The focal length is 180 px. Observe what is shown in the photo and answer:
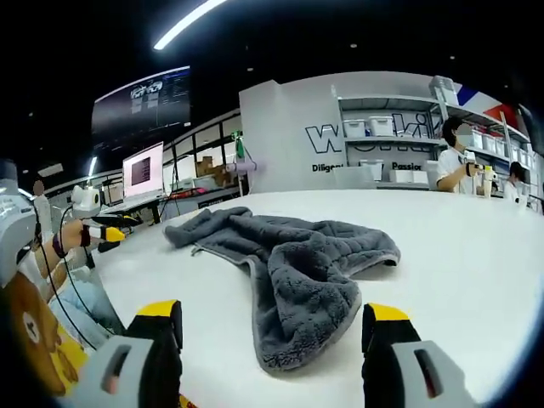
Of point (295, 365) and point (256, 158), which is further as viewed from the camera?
point (256, 158)

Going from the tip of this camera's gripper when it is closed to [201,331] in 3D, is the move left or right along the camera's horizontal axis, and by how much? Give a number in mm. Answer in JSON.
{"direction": "left", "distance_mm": 85}

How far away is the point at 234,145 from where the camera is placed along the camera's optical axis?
3.765m

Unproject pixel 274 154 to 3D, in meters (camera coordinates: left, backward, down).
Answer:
(-0.009, -2.811, -1.069)

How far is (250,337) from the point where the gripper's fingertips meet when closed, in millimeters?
66

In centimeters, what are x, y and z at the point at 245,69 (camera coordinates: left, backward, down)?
(43.6, -202.2, -231.5)

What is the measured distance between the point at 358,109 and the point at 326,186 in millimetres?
1354

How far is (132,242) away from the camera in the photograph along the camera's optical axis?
1.558 ft

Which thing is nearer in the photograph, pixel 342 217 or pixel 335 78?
pixel 342 217

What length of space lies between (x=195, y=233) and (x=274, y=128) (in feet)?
9.013

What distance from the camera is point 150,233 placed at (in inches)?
22.73

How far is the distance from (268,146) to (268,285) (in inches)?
114.43

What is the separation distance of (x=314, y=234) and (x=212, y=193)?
2520 millimetres

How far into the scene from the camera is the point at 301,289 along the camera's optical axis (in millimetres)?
138

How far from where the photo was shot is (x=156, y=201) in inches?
26.41

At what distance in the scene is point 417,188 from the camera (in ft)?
5.489

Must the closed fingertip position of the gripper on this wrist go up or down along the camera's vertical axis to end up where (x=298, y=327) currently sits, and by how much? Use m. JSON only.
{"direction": "down", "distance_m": 0.021}

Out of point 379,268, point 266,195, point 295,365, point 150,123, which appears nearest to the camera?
point 295,365

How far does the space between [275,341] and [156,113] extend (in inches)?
36.72

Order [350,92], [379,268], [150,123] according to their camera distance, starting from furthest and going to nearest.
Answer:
[350,92], [150,123], [379,268]

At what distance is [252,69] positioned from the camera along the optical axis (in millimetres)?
1993

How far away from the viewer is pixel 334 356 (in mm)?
108

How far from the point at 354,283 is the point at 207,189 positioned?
2828mm

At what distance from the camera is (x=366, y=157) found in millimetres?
2322

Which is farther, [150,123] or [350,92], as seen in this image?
[350,92]

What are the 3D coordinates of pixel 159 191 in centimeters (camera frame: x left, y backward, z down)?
(50.4, -67.3, -12.3)

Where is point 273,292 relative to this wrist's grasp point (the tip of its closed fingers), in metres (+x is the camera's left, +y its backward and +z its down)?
(0.012, -0.049, 0.021)
